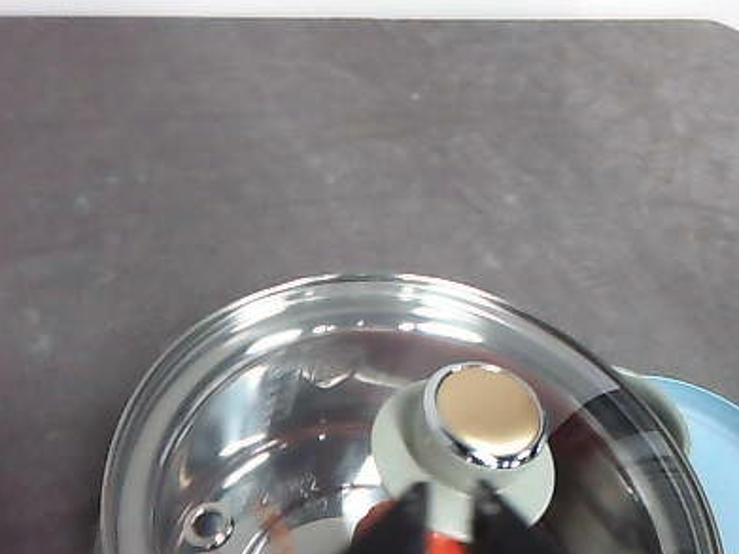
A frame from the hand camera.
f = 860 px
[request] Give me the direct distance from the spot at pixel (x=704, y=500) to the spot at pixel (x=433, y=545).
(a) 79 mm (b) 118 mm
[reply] b
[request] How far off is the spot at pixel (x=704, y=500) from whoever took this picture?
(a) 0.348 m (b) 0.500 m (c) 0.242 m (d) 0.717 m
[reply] a
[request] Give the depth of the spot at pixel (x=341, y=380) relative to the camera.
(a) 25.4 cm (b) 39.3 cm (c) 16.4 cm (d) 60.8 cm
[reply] b
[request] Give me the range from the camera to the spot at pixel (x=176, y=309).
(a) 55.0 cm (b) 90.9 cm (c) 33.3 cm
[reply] a
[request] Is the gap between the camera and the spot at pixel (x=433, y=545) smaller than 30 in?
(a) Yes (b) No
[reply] a
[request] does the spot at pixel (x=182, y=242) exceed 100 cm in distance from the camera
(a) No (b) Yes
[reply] a
